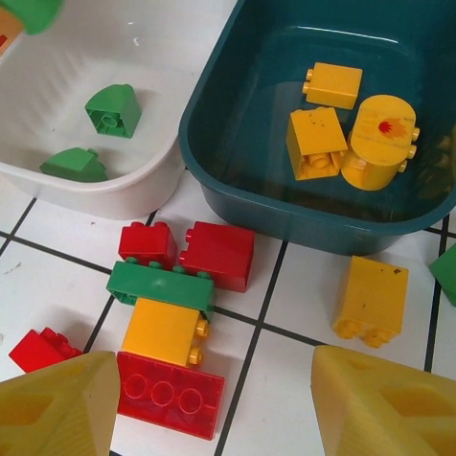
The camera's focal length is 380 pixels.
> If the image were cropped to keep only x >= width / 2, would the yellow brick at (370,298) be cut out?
No
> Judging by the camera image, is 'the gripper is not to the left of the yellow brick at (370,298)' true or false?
False
